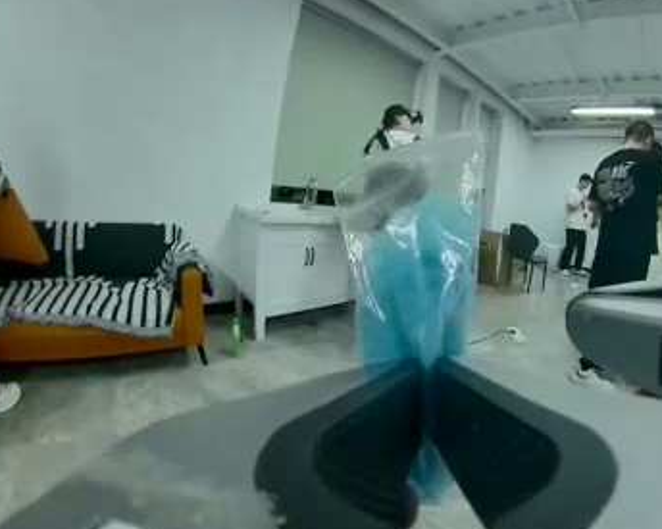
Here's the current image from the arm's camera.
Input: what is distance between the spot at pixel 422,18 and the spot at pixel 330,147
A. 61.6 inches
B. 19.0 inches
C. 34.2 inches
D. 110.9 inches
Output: A. 61.6 inches
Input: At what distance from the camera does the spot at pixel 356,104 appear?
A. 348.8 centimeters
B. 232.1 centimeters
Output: B. 232.1 centimeters
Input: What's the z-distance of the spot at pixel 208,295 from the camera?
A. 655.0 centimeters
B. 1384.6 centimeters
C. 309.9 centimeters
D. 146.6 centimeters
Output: D. 146.6 centimeters
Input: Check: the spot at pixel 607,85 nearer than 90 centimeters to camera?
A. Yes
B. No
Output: B. No
